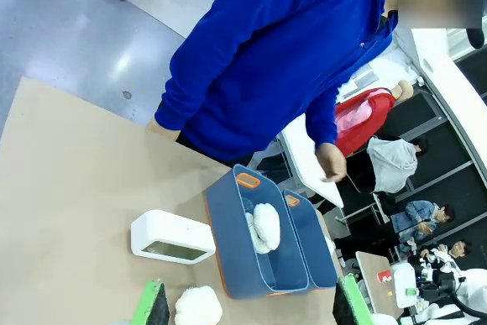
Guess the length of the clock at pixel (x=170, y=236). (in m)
about 0.138 m
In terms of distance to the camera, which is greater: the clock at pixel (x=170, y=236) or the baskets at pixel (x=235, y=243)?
the baskets
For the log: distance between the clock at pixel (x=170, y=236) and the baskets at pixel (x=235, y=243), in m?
about 0.174 m
